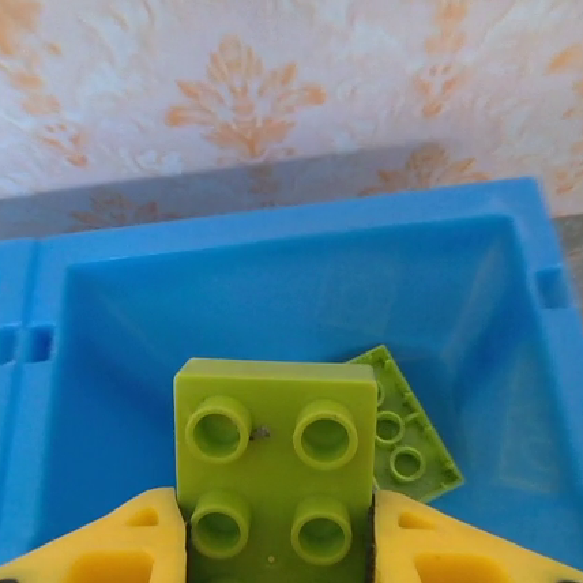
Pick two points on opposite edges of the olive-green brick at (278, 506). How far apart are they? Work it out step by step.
Real size ~ 3.0 cm
Edge pixels: (180, 506), (372, 506)
Size in pixels = 372 - 180 = 192 px
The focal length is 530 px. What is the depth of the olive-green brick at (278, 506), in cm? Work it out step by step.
Depth = focal length * real size / size in pixels = 530 * 3.0 / 192 = 8.3 cm
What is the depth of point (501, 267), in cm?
15.8
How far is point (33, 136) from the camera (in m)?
0.204
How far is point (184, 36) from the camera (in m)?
0.171
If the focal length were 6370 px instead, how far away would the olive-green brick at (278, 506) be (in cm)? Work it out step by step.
Depth = focal length * real size / size in pixels = 6370 * 3.0 / 192 = 99.5 cm
